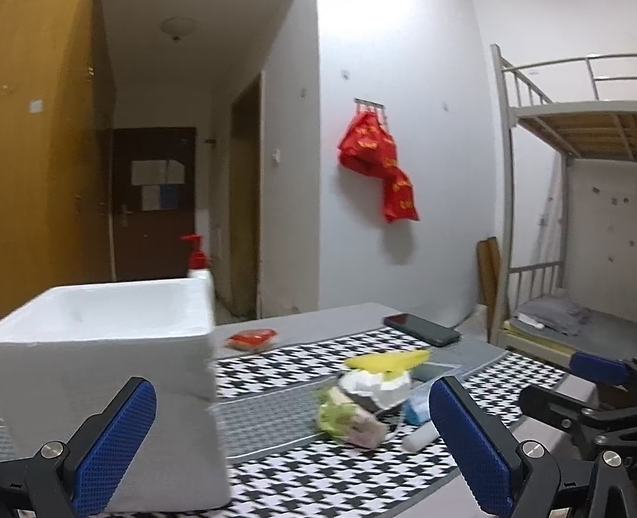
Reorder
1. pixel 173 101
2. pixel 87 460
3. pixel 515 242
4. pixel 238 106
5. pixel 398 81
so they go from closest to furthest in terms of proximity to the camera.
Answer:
pixel 87 460 < pixel 398 81 < pixel 515 242 < pixel 238 106 < pixel 173 101

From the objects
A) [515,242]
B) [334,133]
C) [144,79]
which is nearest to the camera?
[334,133]

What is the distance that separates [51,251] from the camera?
1.10 meters

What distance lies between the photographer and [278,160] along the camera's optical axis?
6.515ft

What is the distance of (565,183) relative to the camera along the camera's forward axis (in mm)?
1777

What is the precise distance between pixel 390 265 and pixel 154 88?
346.9 cm

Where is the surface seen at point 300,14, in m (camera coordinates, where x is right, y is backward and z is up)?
(-0.076, -1.608, 1.495)

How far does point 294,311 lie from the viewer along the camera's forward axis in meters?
1.88

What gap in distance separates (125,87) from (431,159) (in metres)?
3.47

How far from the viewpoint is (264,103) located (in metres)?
2.14

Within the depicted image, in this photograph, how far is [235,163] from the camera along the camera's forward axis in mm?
2831

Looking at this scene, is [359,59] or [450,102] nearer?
[359,59]

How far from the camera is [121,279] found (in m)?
3.37

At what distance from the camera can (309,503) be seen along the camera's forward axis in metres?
0.22

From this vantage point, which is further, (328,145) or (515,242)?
(515,242)

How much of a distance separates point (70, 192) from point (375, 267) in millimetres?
1781

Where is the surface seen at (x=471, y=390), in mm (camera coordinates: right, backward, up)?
(216, -400, -178)

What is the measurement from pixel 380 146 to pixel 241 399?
4.737 feet

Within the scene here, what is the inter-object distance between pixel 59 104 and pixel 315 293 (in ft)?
5.25

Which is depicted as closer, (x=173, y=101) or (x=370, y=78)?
(x=370, y=78)

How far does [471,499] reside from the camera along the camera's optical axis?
209 millimetres

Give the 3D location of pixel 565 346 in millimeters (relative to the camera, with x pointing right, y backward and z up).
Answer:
(1123, -1138, -360)

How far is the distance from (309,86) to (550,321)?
5.631 feet
